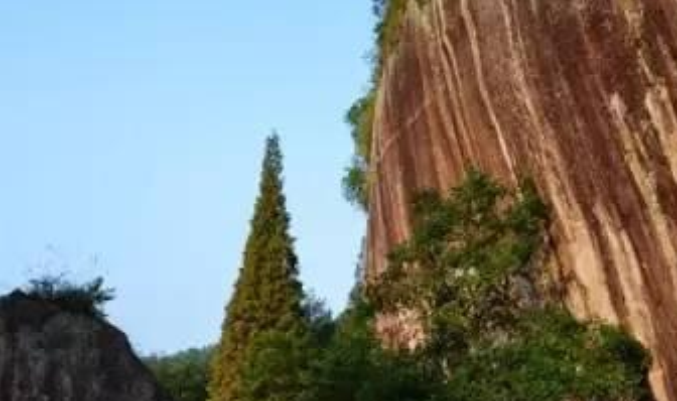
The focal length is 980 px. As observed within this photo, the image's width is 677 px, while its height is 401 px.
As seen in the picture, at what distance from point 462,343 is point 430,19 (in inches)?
289

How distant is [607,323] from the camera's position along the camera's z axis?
1672 centimetres

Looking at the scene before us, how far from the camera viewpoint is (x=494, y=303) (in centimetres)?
1832

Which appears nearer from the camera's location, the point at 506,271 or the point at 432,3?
the point at 506,271

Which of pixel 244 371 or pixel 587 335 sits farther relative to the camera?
pixel 244 371

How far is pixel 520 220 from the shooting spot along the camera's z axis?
59.1ft

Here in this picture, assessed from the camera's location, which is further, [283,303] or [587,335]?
[283,303]

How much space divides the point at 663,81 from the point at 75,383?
31.7 ft

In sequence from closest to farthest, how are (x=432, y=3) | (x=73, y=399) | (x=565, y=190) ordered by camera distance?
(x=73, y=399) → (x=565, y=190) → (x=432, y=3)

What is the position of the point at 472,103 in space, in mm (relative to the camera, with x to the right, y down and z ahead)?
(2697, -1950, 19840)

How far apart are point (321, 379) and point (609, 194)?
11.7 m

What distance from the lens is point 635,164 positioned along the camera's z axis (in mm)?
15042

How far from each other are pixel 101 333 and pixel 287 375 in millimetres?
18595

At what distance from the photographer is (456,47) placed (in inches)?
784

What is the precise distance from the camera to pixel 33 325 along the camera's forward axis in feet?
50.0

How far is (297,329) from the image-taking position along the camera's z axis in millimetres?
38700

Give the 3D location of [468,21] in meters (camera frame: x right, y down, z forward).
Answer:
(2.52, -3.49, 19.12)

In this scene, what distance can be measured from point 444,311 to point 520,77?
4.48 metres

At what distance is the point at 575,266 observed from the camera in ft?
57.6

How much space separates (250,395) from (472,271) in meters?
18.5

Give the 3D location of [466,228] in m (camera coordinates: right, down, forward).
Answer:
(2.46, 0.54, 19.04)

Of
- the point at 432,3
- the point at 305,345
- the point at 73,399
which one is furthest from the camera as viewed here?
the point at 305,345

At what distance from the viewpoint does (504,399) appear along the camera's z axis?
16295 mm
